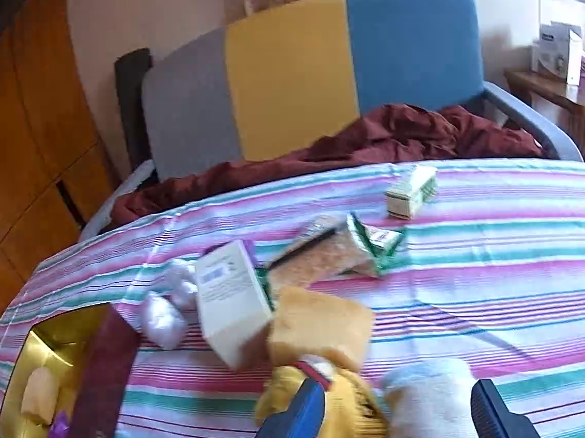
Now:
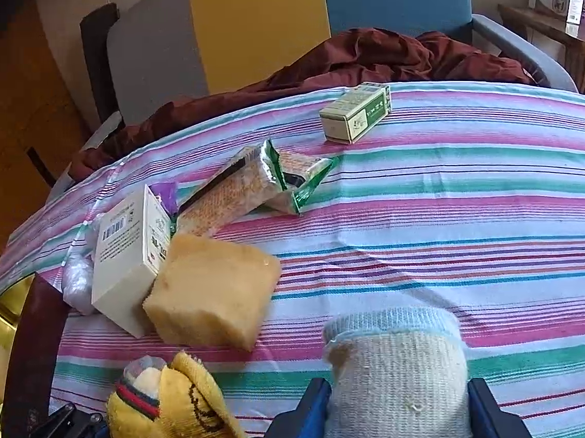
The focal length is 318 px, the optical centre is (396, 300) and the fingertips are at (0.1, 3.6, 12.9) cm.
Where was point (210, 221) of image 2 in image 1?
[308, 277]
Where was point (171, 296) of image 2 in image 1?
[295, 335]
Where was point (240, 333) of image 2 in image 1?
[355, 366]
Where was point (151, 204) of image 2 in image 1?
[247, 258]
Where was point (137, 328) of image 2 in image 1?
[239, 362]
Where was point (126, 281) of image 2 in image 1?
[242, 321]
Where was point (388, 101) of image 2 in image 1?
[435, 181]
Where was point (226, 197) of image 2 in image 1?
[323, 259]
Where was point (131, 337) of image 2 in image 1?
[226, 371]
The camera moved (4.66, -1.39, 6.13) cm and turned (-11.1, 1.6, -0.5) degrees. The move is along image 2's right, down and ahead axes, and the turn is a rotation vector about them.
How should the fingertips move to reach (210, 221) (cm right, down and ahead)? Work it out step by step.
Same point in image 1: (308, 277)
Lens distortion: too large to triangulate
Depth by eye ≈ 18.4 cm
Right of the camera ≈ -12.6 cm
Down from the camera ≈ -5.4 cm
Offset = (right, down, depth) − fingertips = (-12.6, -5.4, 18.4) − (0.1, 3.6, 12.9) = (-12.7, -9.0, 5.5) cm
Between the fingers? no
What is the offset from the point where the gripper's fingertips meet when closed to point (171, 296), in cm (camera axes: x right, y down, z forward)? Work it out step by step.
Same point in image 1: (295, 335)
Lens distortion: too large to triangulate
Depth by eye ≈ 13.7 cm
Right of the camera ≈ -11.9 cm
Down from the camera ≈ -0.2 cm
Offset = (right, down, depth) − fingertips = (-11.9, -0.2, 13.7) − (0.1, 3.6, 12.9) = (-12.0, -3.8, 0.8) cm
Between the fingers? no
